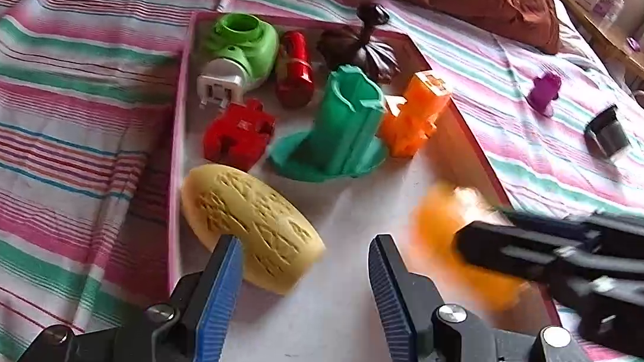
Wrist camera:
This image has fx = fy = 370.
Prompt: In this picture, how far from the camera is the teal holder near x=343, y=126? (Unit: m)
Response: 0.187 meters

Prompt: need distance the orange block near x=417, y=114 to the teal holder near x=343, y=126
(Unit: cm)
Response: 5.7 centimeters

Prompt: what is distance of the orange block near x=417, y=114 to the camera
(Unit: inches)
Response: 8.5 inches

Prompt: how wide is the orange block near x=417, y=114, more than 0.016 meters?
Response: yep

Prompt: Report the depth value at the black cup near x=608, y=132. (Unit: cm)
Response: 34.3 centimeters

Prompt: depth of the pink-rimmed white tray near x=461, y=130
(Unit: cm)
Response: 24.1 centimeters

